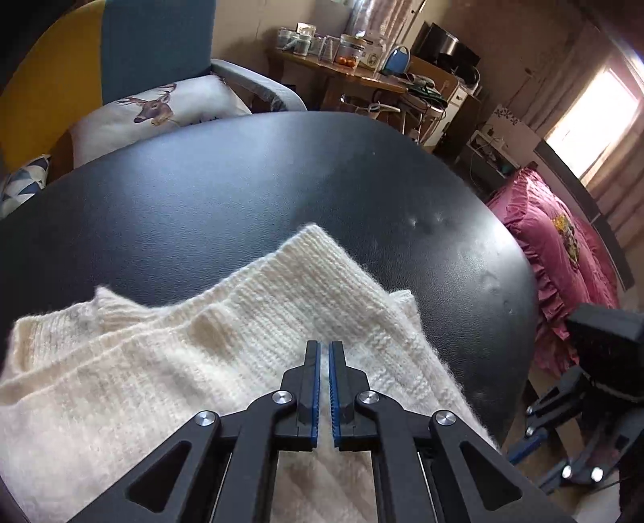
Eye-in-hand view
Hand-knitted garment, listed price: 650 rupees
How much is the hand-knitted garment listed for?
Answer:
It is listed for 650 rupees.
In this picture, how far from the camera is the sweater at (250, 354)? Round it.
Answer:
around 12 centimetres
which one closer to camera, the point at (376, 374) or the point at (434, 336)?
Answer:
the point at (376, 374)
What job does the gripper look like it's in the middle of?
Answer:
Folding or handling knitwear
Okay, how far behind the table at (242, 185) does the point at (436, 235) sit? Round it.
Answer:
around 5 centimetres
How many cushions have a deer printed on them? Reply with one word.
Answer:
One
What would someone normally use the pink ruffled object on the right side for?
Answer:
Resting or leaning on
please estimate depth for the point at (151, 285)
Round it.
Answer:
around 15 centimetres
